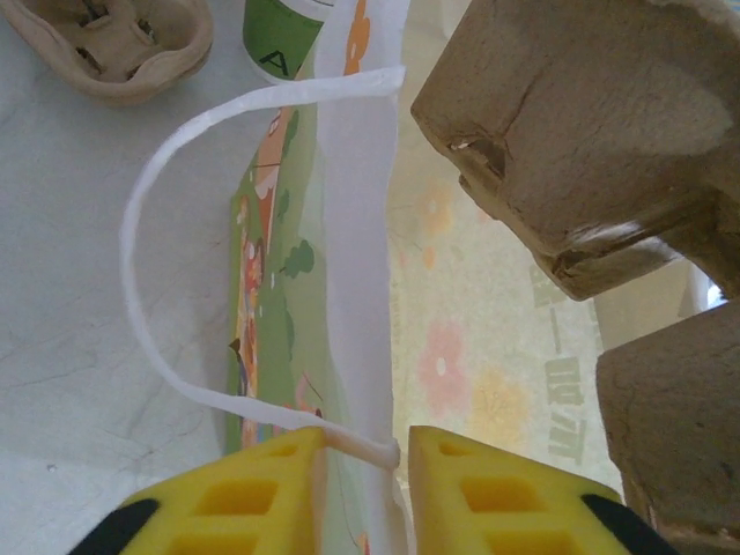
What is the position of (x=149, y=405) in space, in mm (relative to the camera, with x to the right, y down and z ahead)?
(-141, 83, 298)

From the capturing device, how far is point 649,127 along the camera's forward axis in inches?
3.26

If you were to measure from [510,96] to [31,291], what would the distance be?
30.4 centimetres

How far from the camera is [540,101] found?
98 millimetres

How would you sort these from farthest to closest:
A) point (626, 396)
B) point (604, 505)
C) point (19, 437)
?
1. point (19, 437)
2. point (626, 396)
3. point (604, 505)

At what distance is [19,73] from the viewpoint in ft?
0.978

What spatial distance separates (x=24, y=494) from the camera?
10.38 inches

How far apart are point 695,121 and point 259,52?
331 mm

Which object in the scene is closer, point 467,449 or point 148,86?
point 467,449

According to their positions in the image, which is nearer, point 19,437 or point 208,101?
point 19,437

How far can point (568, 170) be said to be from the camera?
0.096 meters

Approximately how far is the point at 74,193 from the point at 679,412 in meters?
0.342

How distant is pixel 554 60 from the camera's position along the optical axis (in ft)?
0.306

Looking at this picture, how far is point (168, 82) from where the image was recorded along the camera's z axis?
11.44 inches

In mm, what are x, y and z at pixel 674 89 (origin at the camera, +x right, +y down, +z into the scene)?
(54, -33, 79)

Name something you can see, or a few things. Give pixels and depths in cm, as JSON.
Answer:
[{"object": "green cup", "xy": [283, 29], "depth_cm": 30.4}]

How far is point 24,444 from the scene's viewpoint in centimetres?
26.7

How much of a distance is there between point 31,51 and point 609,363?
386mm
